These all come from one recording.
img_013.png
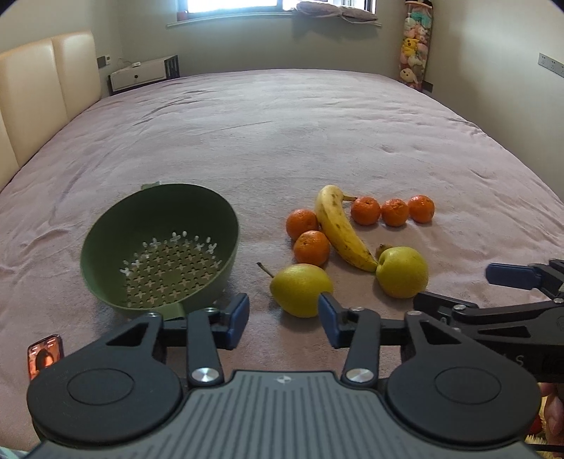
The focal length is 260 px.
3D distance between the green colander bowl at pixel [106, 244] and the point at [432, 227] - 49 cm
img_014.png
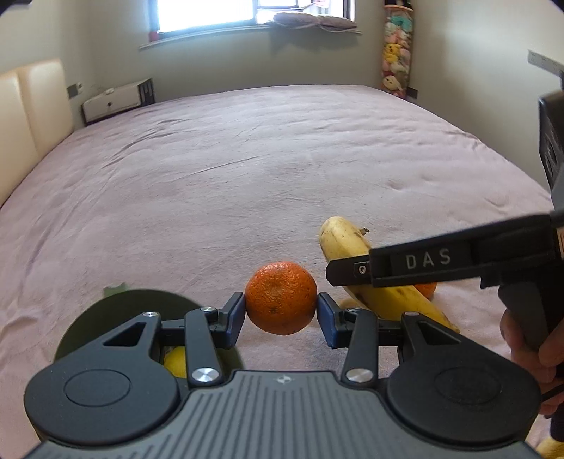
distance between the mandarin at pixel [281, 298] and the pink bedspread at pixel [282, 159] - 51 cm
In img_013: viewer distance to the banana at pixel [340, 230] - 33 cm
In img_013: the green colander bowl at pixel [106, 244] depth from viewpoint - 29 cm
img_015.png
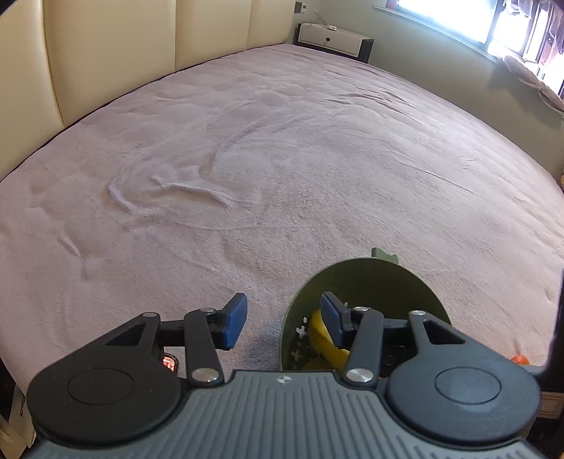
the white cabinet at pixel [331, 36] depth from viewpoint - 141 cm
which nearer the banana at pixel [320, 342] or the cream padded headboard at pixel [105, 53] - the banana
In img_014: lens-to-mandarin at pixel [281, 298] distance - 14 cm
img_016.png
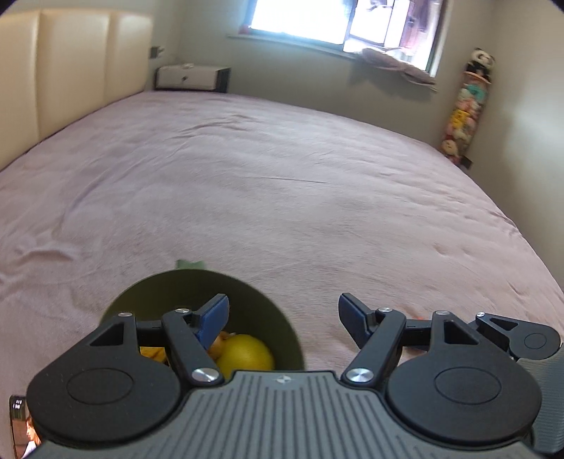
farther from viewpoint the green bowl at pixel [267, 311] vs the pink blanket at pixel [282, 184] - the pink blanket
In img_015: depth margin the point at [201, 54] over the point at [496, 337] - 53 cm
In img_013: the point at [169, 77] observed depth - 158 cm
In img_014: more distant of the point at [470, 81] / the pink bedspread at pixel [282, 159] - the point at [470, 81]
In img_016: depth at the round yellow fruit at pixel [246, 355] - 24 cm
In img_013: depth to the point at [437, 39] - 157 cm
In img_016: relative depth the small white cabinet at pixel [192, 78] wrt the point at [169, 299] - 128 cm
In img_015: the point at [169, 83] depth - 69 cm
